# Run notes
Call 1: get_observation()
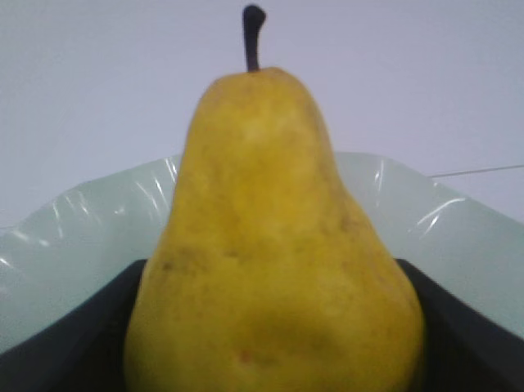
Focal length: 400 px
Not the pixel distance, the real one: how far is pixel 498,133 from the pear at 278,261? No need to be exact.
312 mm
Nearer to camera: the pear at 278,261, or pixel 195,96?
the pear at 278,261
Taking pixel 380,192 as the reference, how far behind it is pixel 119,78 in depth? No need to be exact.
198 mm
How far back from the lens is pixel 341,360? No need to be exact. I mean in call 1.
70 mm
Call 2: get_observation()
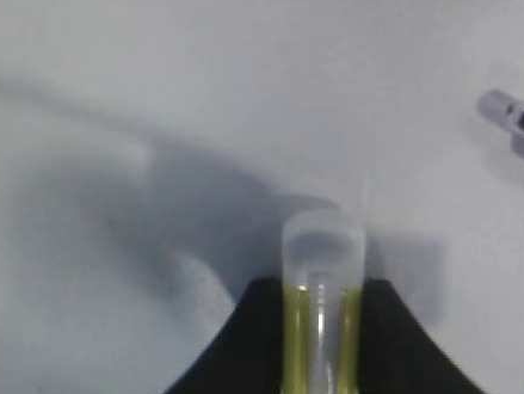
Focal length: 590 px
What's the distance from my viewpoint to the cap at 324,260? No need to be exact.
113 mm
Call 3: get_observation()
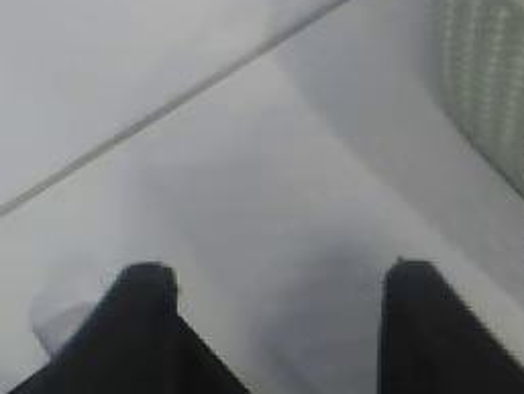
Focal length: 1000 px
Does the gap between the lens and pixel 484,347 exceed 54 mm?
yes
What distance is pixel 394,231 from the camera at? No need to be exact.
344 mm
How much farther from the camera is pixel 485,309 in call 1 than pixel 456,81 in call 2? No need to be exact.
48 mm
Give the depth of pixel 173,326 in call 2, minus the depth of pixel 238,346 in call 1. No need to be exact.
55 mm
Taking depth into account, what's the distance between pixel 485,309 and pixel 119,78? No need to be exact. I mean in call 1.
349 mm
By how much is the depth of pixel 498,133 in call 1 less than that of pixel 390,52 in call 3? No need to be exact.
65 mm
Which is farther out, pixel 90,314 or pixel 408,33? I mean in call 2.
pixel 90,314
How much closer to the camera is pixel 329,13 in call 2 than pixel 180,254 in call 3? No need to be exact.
237 mm
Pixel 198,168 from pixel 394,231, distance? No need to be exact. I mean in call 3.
72 mm
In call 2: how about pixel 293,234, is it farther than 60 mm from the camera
yes
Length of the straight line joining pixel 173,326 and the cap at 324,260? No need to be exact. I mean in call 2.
35 mm
